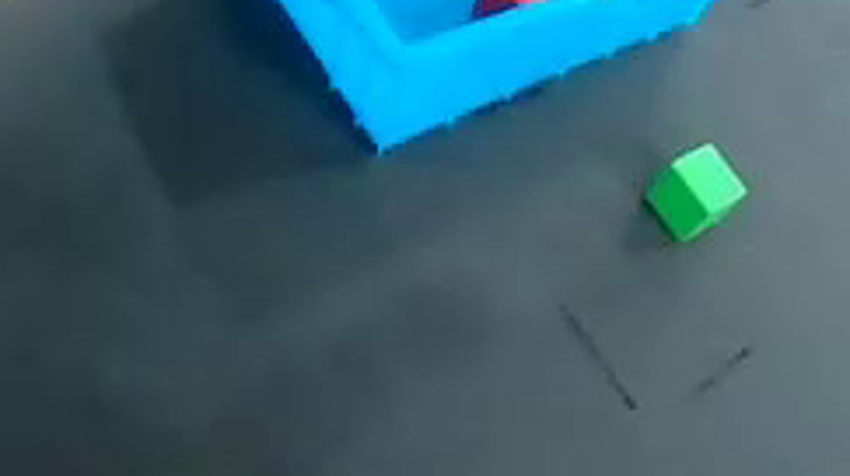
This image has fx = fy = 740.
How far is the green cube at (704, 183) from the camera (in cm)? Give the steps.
True size ≈ 4.3 cm
Edges: (659, 220), (730, 163)
Apparent size = √((730 − 659)² + (220 − 163)²) = 91 px
Depth = focal length × true size / apparent size = 740 × 4.3 / 91 = 35.0 cm
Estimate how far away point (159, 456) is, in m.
0.24
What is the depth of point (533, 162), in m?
0.34
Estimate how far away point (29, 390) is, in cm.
23.1
